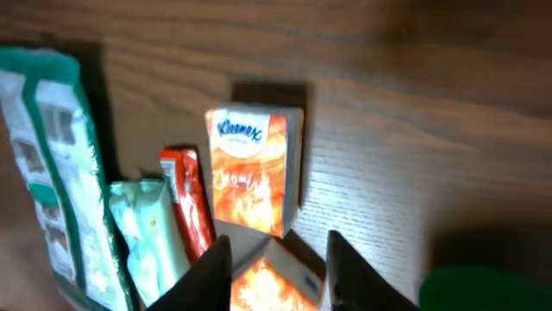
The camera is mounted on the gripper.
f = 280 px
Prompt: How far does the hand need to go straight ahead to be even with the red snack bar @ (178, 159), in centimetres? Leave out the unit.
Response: 11.3

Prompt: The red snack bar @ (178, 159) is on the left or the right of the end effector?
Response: left

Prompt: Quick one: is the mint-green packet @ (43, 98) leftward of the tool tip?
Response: yes

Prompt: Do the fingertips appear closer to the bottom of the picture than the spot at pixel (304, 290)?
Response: no

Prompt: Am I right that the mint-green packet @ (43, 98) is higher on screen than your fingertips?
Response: yes

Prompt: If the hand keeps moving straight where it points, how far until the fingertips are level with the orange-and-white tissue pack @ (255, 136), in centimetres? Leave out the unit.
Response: 7.0

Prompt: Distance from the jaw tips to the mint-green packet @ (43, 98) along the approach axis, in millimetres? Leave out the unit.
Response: 140

